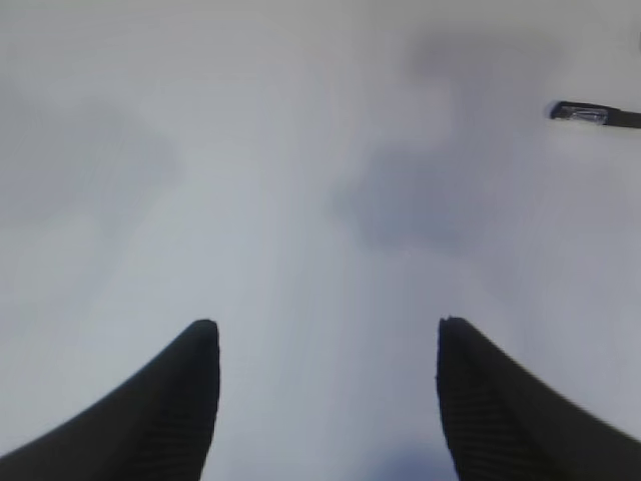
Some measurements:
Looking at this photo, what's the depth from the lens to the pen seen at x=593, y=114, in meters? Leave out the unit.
0.335

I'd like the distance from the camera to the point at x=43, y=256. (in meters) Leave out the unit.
0.290

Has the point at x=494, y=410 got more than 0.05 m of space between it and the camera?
yes

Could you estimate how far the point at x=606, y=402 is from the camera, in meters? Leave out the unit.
0.329

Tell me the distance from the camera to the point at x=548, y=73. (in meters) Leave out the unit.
0.338

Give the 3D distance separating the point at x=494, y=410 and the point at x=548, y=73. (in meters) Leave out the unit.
0.312

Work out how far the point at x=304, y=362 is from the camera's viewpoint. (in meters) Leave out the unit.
0.305

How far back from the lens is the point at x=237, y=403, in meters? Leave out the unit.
0.298

